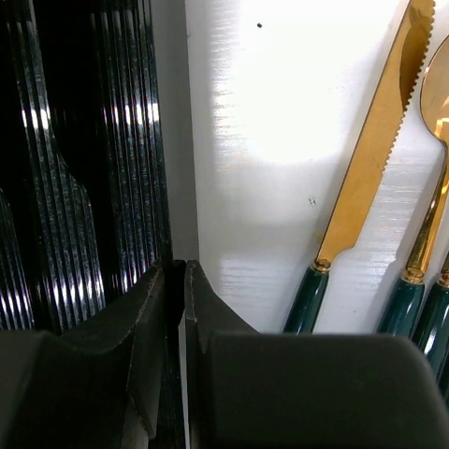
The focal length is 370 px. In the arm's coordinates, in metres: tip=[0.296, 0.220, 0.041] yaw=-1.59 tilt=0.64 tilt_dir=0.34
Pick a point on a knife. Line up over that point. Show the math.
Knife: pixel (403, 65)
Where the gripper would land: (191, 248)
Gap right in the picture ≈ 0.081 m
Gap up in the picture ≈ 0.079 m
Picture right, in the arm's axes = (cos(yaw), sin(yaw)) = (cos(-1.59), sin(-1.59)) = (-0.019, -1.000)
Picture up, in the arm's axes = (-sin(yaw), cos(yaw)) = (1.000, -0.019)
Move = gap right * picture right + gap up * picture up = 0.081 * (-0.019, -1.000) + 0.079 * (1.000, -0.019) = (0.077, -0.083) m
Goal = tip + move = (0.296, 0.220) + (0.077, -0.083) = (0.373, 0.137) m
Distance to move = sqrt(0.077^2 + (-0.083)^2) = 0.113 m
Lined up before moving (within 0.02 m)? 0.113 >= 0.02, so no
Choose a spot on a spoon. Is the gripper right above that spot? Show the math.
Spoon: pixel (445, 79)
Where the gripper would land: (191, 248)
Gap right in the picture ≈ 0.093 m
Gap up in the picture ≈ 0.073 m
Picture right, in the arm's axes = (cos(yaw), sin(yaw)) = (cos(-1.59), sin(-1.59)) = (-0.019, -1.000)
Picture up, in the arm's axes = (-sin(yaw), cos(yaw)) = (1.000, -0.019)
Move = gap right * picture right + gap up * picture up = 0.093 * (-0.019, -1.000) + 0.073 * (1.000, -0.019) = (0.071, -0.094) m
Goal = tip + move = (0.296, 0.220) + (0.071, -0.094) = (0.367, 0.126) m
Distance to move = sqrt(0.071^2 + (-0.094)^2) = 0.118 m
Lined up (within 0.02 m)? 0.118 >= 0.02, so no
